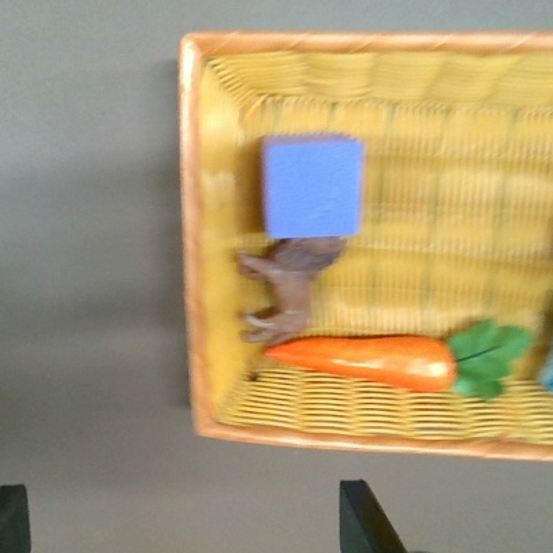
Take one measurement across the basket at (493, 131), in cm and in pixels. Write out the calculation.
Physical span ~ 28.5 cm
Edge pixels: (417, 34), (417, 452)
Span in pixels = 452 - 34 = 418 px
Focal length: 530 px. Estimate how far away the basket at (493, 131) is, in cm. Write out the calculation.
Depth = focal length * physical span / span in pixels = 530 * 28.5 / 418 = 36.1 cm
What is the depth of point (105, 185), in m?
0.42
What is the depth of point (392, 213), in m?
0.40
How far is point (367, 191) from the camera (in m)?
0.40
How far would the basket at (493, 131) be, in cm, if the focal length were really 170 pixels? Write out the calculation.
Depth = focal length * physical span / span in pixels = 170 * 28.5 / 418 = 11.6 cm
